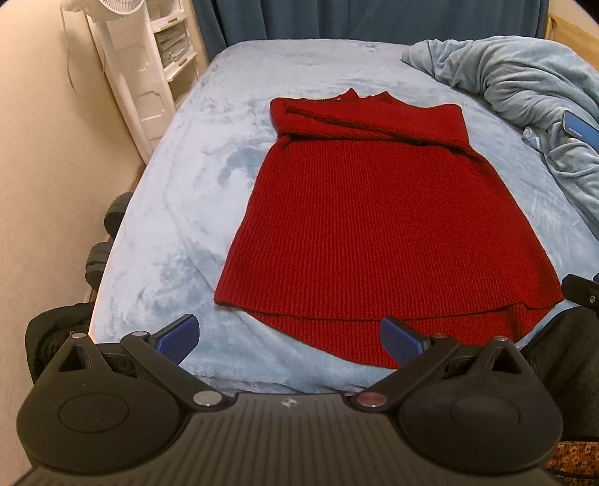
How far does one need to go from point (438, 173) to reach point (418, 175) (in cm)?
4.5

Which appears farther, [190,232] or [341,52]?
[341,52]

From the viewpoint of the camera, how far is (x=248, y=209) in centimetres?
39.9

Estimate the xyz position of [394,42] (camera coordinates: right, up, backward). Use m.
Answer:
(0.544, 1.108, -1.092)

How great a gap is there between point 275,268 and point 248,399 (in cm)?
28.2

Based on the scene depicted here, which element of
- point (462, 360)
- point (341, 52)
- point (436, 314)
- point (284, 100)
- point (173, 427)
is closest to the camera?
point (173, 427)

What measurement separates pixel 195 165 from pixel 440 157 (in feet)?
1.58

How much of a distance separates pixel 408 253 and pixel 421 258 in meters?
0.02

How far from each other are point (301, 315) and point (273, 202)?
183 mm

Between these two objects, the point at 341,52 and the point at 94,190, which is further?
the point at 341,52

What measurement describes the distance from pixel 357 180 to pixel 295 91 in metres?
0.44

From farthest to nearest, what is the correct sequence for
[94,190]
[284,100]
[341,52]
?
[341,52], [94,190], [284,100]

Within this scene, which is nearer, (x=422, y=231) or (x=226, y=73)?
(x=422, y=231)

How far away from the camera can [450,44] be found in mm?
713

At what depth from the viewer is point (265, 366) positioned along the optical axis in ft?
0.93

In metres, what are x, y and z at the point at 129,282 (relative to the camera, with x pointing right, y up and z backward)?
(-0.232, -0.044, -0.348)

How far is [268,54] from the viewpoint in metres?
0.97

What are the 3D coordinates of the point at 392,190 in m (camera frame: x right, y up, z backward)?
(0.164, 0.098, -0.426)

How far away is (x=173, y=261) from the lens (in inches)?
14.39

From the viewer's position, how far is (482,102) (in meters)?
0.70

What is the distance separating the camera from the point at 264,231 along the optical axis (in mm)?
374

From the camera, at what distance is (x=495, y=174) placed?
1.424 feet

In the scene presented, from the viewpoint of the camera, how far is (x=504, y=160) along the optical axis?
498mm
